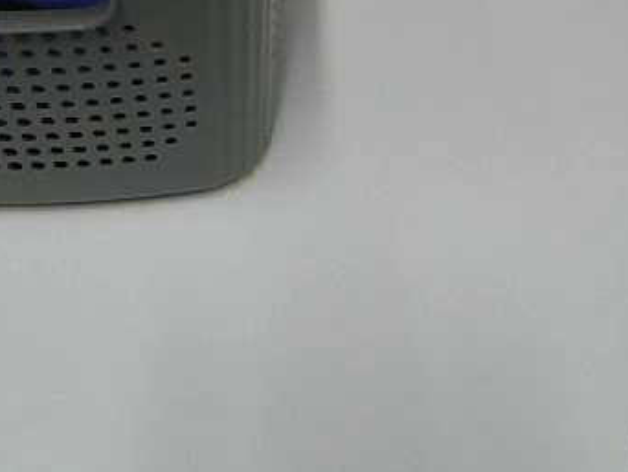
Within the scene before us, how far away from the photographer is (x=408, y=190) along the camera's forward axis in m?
0.455

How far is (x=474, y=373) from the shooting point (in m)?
0.397

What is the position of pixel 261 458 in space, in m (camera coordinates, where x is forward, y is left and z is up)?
(0.373, 0.021, -0.089)

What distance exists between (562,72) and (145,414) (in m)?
0.294

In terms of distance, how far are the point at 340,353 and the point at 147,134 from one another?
129 millimetres

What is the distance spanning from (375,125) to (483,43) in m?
0.093

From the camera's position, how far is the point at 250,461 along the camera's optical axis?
37.2 centimetres

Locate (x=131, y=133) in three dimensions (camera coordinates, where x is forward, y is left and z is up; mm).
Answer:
(396, 81, 45)

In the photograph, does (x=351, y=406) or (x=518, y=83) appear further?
(x=518, y=83)

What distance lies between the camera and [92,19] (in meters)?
0.335

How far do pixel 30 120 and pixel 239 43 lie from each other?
0.316 ft

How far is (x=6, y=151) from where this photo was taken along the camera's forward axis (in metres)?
0.401

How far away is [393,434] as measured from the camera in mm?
380

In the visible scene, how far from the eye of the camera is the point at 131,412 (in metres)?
0.383

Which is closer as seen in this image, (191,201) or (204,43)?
(204,43)

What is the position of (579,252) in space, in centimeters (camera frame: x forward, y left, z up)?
(43.6, -12.5, -0.7)

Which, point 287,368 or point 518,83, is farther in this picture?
point 518,83

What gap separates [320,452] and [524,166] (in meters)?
0.186

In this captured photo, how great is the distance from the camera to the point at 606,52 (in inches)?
20.38

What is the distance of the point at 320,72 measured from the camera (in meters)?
0.503

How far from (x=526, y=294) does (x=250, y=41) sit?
17.0 cm
